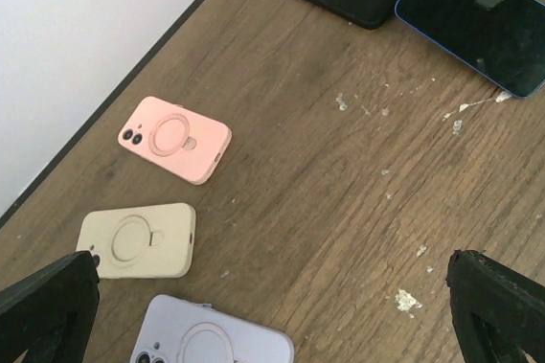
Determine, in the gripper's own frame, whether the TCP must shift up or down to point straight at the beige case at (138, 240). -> down
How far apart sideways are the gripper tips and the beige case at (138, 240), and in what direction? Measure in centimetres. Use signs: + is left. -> +14.2
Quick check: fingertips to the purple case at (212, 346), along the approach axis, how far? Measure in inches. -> 5.9
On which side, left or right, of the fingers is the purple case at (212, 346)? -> left
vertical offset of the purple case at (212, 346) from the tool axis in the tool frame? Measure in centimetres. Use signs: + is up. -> -23.4
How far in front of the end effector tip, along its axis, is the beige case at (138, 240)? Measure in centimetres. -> 24.9
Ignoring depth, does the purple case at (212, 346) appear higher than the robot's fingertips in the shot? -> no
